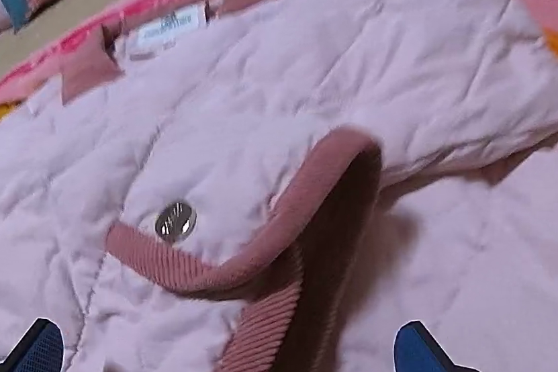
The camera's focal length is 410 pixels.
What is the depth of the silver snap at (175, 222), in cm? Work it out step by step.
Actual size ~ 1.6 cm
Edges: (162, 239), (190, 205)
Size in the image = sqrt((190 - 162)**2 + (239 - 205)**2) = 44 px
Depth = focal length * actual size / size in the image = 410 * 1.6 / 44 = 14.9 cm
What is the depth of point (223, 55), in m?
0.240
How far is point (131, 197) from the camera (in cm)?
17.4
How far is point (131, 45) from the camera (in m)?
0.391
